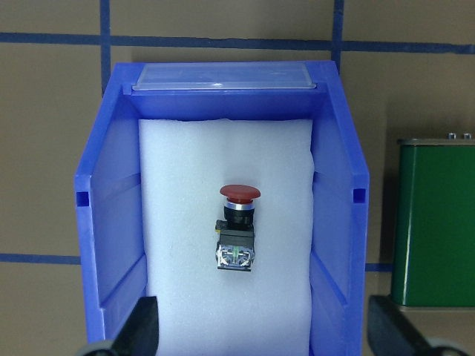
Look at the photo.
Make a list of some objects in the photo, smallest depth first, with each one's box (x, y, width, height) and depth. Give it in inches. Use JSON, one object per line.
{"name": "blue plastic bin", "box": [75, 61, 294, 295], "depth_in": 10.4}
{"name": "red emergency stop button", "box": [220, 185, 41, 19], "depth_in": 12.2}
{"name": "green metal box", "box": [391, 139, 84, 168], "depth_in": 12.4}
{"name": "white foam sheet", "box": [140, 119, 173, 237], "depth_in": 14.1}

